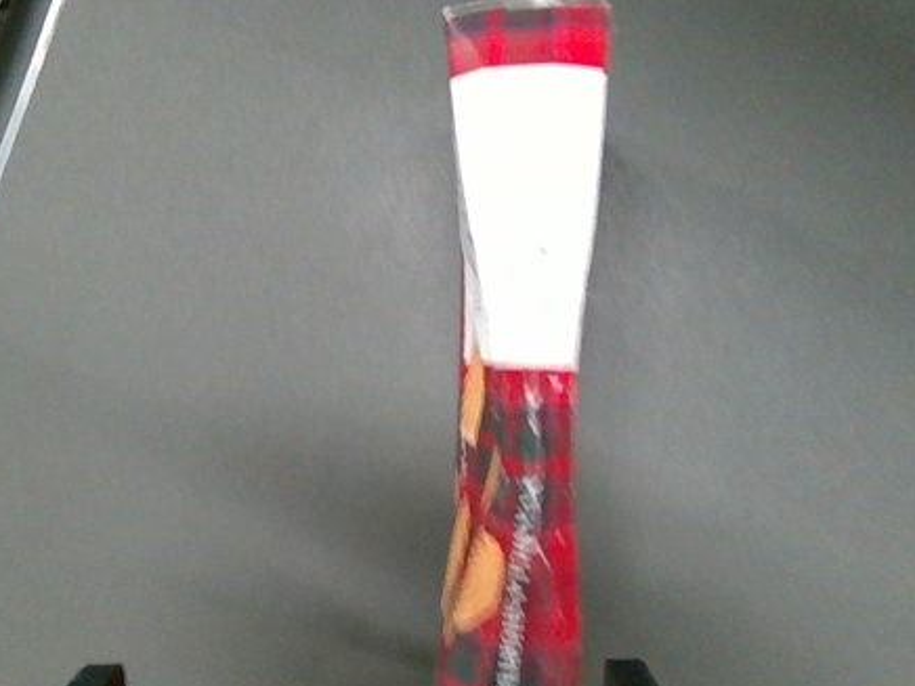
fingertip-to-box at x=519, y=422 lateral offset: Right by 37 millimeters
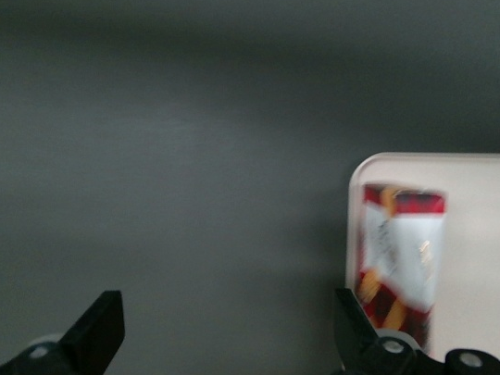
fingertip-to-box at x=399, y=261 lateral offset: Right by 141 millimeters
